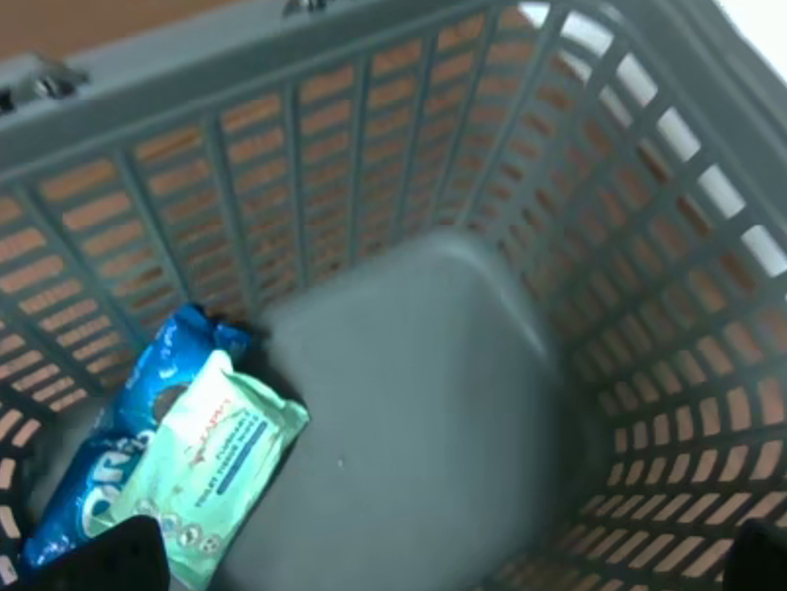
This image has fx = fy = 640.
The green wipes packet at x=231, y=425 would end up on which side, left or right, if the picture were turned through 360°?

left

After a vertical cut through the gripper's center, which piece, right or left, should I keep to get rid of the green wipes packet at x=231, y=425?

right

Trimming the image upward from its lower edge, which of the blue pack or the green wipes packet at x=231, y=425 is the last to be trimmed off?

the blue pack

To move the blue pack toward the middle of the image, do I slide it right or left?

right

If the gripper sweeps from the far right of the camera view to the far left, does it pass the blue pack after or before passing its current position?

after

